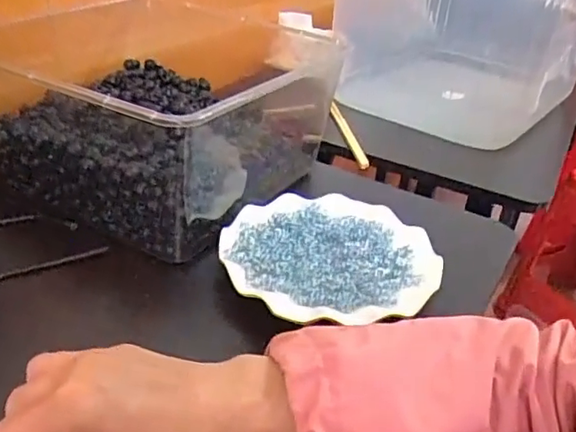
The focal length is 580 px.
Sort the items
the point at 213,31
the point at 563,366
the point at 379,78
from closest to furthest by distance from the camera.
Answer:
the point at 563,366 → the point at 213,31 → the point at 379,78

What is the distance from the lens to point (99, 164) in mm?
486

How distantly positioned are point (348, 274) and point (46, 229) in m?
0.280

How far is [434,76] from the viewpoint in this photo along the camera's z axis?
105.8cm

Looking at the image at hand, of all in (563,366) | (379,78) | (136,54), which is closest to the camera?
(563,366)

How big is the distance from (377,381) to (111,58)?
1.955ft

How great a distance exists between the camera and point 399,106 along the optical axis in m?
1.028

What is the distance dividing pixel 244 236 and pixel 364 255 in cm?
10.6

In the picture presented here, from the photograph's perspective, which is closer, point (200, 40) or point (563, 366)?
point (563, 366)

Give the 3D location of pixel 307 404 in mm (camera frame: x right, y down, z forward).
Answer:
(10, 94, 291)

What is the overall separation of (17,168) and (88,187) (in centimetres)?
9.0

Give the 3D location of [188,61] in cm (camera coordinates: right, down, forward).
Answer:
(-16.9, -26.1, 99.2)

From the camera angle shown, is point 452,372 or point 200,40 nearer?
point 452,372

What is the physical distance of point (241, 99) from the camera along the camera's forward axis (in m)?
0.445

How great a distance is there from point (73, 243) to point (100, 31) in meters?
0.299

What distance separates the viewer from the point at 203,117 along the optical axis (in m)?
0.415

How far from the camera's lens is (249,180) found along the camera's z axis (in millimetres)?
570

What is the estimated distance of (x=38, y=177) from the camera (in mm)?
537

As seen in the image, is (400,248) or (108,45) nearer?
(400,248)

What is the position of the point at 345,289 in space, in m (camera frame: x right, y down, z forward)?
(0.046, 0.059, 0.465)

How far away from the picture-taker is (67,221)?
535mm

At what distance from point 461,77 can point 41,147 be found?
82.0cm

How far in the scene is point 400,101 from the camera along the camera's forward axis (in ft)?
3.345
